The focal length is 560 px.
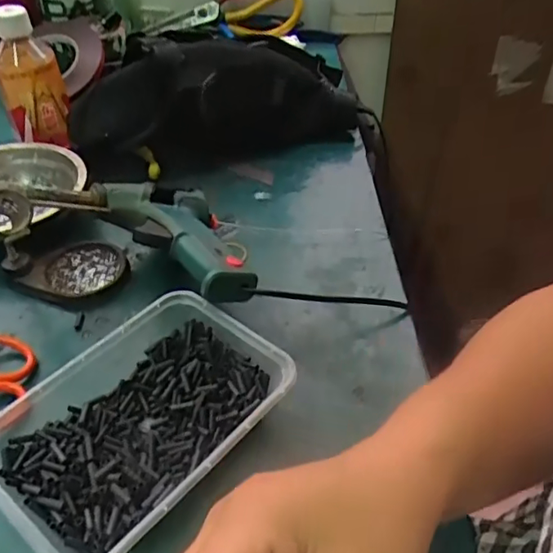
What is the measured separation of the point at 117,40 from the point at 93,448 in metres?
0.523

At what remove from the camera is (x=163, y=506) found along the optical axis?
277mm

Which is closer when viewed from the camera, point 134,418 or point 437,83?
point 134,418

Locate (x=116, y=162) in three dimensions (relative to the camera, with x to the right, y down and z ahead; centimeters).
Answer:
(-14.4, -10.3, 50.2)

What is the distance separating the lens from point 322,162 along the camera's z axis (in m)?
0.547

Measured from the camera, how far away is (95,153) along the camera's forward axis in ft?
1.616

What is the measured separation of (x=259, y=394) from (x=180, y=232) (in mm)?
137

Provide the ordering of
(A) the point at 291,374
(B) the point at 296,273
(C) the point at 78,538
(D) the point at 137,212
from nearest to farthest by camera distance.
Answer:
(C) the point at 78,538
(A) the point at 291,374
(D) the point at 137,212
(B) the point at 296,273

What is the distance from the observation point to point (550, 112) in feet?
2.611

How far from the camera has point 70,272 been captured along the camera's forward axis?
17.55 inches

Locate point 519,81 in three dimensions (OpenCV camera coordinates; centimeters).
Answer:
(31.7, -25.5, 72.9)

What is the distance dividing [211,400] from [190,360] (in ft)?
0.115

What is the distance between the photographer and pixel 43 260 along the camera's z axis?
1.473 ft

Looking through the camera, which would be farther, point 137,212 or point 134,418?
point 137,212

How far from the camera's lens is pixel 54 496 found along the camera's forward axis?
298mm

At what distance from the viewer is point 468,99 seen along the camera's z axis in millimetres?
875

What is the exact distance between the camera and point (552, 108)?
0.788 meters

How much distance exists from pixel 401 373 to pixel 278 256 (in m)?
0.148

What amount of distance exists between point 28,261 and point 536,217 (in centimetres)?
86.9

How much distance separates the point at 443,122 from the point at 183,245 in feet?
2.207

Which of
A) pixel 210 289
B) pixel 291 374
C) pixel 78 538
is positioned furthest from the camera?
pixel 210 289

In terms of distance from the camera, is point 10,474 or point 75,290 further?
point 75,290

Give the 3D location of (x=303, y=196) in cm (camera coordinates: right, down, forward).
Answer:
(2.5, -7.4, 51.4)
